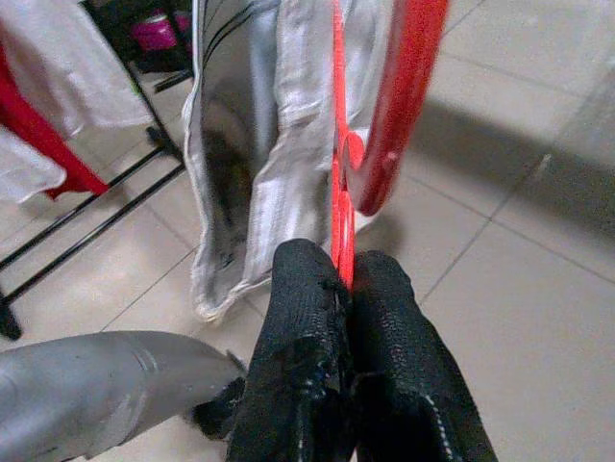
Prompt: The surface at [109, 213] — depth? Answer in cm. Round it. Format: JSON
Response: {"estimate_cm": 117}

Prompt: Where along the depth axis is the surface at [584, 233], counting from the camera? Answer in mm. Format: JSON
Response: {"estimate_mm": 868}

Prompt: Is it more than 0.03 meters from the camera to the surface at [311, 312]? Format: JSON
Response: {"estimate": true}

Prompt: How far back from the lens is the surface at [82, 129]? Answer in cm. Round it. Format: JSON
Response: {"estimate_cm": 94}

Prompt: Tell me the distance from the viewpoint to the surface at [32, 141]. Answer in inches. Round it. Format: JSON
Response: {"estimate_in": 35}

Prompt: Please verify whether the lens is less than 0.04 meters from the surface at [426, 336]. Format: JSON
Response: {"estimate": false}

